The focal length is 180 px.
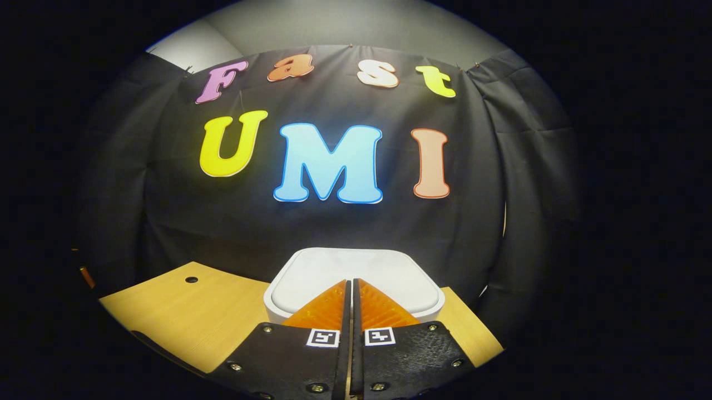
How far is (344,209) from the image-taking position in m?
0.555

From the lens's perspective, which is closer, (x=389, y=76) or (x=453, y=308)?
(x=453, y=308)

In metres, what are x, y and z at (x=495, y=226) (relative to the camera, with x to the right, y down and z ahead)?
(0.627, 0.115, 0.583)

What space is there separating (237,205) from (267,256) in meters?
0.227

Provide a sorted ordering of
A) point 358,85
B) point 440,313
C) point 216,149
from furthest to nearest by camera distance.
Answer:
point 358,85 → point 216,149 → point 440,313

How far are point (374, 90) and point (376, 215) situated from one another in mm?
544

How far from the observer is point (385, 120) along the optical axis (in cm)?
55.7

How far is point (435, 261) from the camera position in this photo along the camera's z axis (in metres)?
0.605

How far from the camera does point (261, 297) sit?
1.411 feet

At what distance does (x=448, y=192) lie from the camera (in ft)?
1.951

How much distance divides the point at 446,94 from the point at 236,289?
4.020 feet

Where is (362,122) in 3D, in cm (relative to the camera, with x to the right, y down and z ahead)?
(3.4, -32.2, 55.1)

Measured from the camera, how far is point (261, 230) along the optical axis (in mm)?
527

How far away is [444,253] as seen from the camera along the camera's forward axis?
606 millimetres

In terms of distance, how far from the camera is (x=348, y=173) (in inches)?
21.52

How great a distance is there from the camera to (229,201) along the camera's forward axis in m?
0.503

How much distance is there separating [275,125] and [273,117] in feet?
0.145

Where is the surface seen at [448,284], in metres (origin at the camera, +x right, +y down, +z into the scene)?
(0.415, 0.396, 0.609)

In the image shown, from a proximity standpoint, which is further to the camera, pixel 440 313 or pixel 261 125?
pixel 261 125

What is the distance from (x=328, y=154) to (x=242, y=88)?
55.3 cm

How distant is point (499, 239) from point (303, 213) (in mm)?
819

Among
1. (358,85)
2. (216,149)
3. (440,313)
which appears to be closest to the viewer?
(440,313)

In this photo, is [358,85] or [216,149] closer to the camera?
[216,149]
